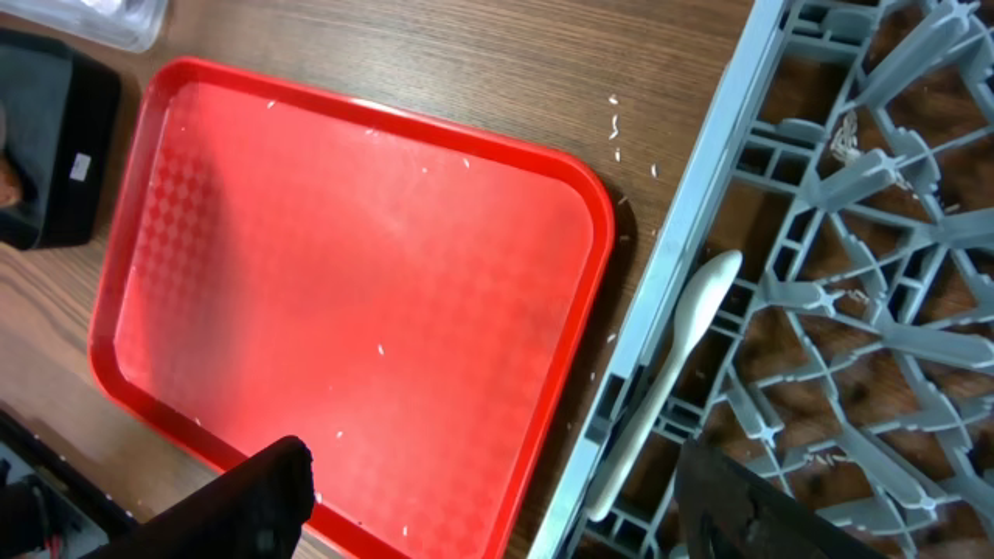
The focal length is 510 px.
How far ahead of your fingertips is the white spoon at x=705, y=289, counting only the way the gripper faces?
approx. 14.5 cm
How far do I need to slide sideways to line up with the white spoon at x=705, y=289?
right: 10.1 cm
